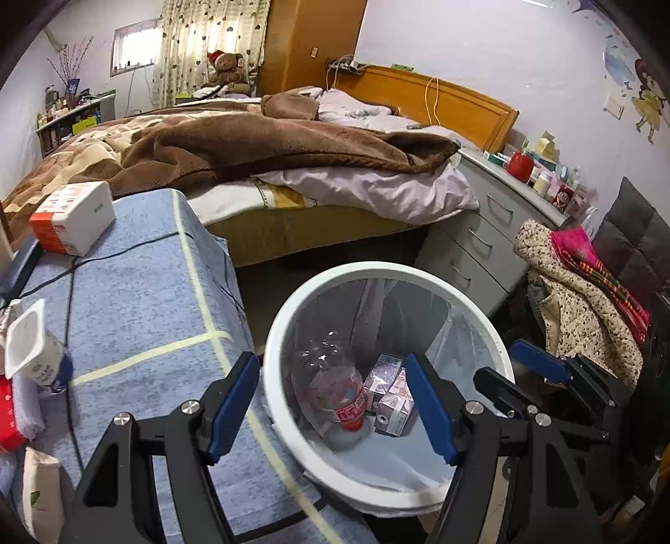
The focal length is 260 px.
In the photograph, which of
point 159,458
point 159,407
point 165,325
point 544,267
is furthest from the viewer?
point 544,267

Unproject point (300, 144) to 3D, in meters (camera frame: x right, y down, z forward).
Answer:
(-0.072, -0.344, 0.544)

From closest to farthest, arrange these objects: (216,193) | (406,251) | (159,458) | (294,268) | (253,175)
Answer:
(159,458)
(216,193)
(253,175)
(294,268)
(406,251)

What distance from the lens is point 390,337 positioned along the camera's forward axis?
0.345 meters

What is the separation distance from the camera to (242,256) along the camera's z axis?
602 millimetres

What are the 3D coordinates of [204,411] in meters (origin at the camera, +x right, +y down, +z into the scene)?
(-0.043, 0.041, 0.072)

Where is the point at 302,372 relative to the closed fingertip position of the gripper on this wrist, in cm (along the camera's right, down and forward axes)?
(-2.6, 4.1, 9.5)

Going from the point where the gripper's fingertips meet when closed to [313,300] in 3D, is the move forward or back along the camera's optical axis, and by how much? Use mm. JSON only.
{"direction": "forward", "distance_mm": 113}

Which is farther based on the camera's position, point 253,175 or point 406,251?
point 406,251

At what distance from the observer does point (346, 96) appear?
1.289 m

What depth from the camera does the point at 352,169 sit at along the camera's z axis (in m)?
0.608

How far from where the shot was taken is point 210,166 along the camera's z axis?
1.746 feet

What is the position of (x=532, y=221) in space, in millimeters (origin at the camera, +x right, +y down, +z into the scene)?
(489, -162, 470)

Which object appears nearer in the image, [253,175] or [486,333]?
[486,333]

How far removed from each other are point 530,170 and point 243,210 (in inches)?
32.72

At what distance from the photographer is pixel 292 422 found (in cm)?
15.6

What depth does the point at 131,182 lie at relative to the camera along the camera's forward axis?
1.358 ft

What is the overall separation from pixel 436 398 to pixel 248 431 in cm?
13.1

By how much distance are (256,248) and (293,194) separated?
0.528ft

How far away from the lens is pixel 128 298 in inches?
7.66

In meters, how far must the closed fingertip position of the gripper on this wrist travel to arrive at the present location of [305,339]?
0.116

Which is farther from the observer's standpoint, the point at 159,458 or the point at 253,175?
the point at 253,175

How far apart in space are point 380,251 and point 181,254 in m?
0.948

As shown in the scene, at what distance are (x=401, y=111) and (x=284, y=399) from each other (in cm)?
152.2

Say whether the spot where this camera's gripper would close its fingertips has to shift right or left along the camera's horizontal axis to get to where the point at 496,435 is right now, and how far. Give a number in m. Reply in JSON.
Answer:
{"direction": "right", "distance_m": 0.051}

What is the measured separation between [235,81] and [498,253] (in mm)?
2440

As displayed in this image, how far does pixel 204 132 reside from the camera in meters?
0.488
